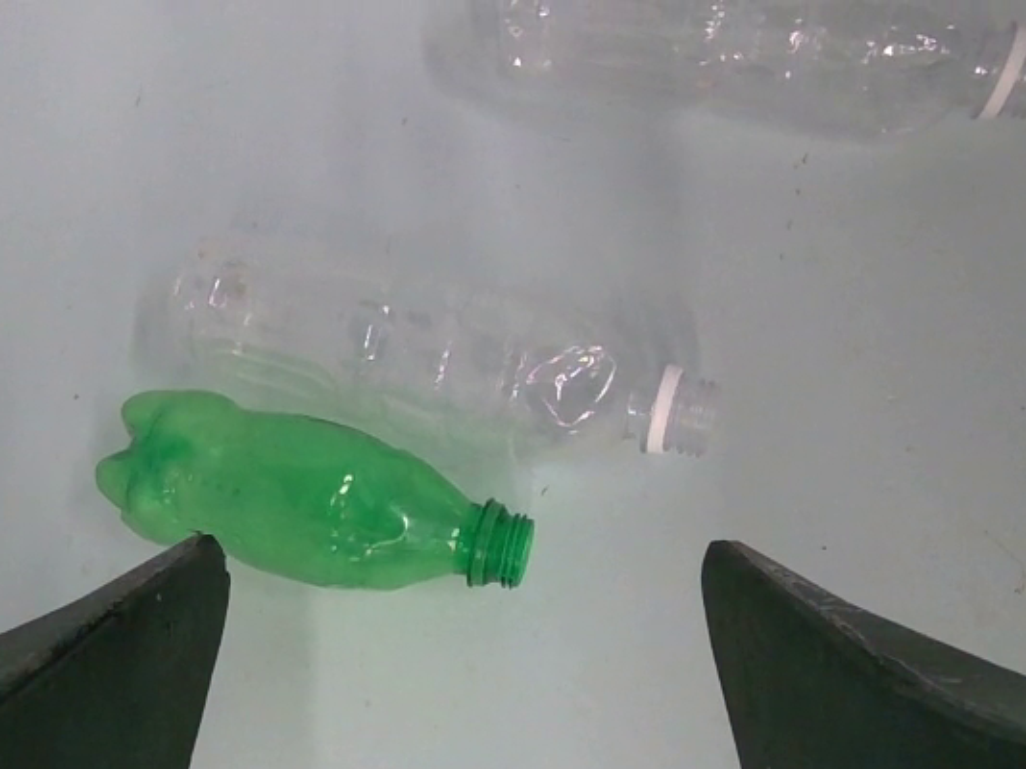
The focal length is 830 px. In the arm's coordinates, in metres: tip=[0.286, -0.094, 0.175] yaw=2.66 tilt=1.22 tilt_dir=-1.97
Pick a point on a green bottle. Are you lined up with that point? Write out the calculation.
Green bottle: pixel (319, 504)
Going straight down, the gripper lands at: (555, 655)
Offset right in the image: about -0.075 m
Offset up in the image: about 0.048 m
Image right, in the arm's axes = (cos(yaw), sin(yaw)) = (cos(2.66), sin(2.66)) = (-0.886, 0.463)
Image up, in the arm's axes = (-sin(yaw), cos(yaw)) = (-0.463, -0.886)
Move = offset right * image right + offset up * image up = -0.075 * (-0.886, 0.463) + 0.048 * (-0.463, -0.886) = (0.044, -0.077) m
Goal = tip + move = (0.286, -0.094) + (0.044, -0.077) = (0.330, -0.171) m
Distance to move = sqrt(0.044^2 + (-0.077)^2) = 0.089 m
Lined up (within 0.02 m)? 0.089 >= 0.02, so no
